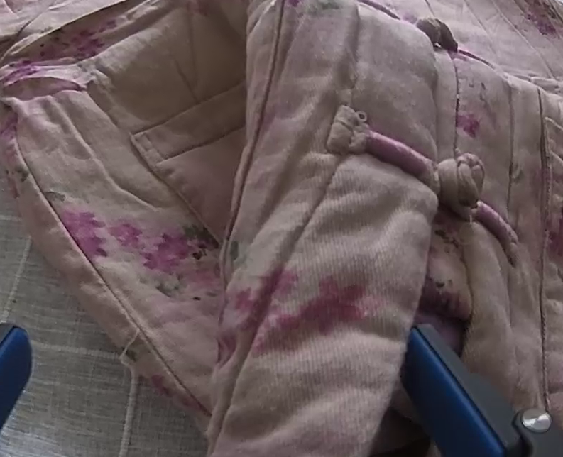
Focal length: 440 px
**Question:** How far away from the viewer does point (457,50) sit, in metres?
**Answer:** Around 0.210 meters.

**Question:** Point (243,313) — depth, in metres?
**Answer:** Around 0.119 meters.

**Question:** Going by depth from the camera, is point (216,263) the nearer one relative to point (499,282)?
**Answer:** Nope.

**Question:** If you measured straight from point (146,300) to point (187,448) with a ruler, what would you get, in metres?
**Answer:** Around 0.066 meters.

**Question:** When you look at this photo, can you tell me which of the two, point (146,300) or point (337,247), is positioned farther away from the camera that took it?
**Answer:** Point (146,300).

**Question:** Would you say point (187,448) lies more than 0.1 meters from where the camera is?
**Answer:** Yep.

